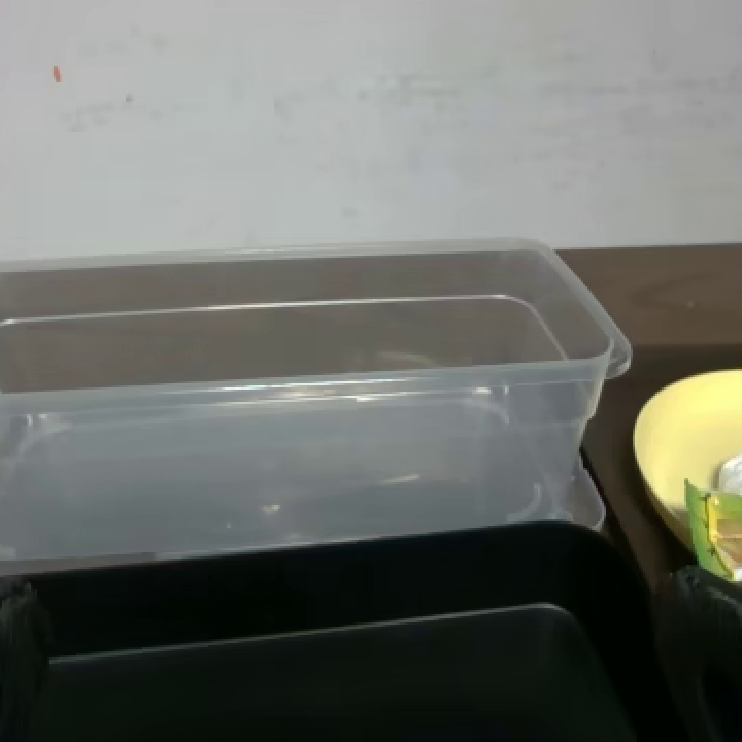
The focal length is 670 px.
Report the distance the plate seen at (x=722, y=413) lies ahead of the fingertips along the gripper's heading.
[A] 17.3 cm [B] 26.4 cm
B
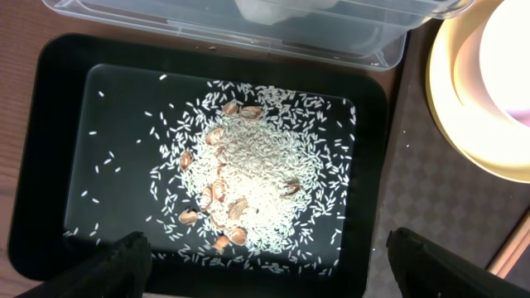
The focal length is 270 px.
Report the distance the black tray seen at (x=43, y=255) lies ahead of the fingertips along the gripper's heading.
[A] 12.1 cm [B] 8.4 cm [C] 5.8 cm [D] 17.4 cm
B
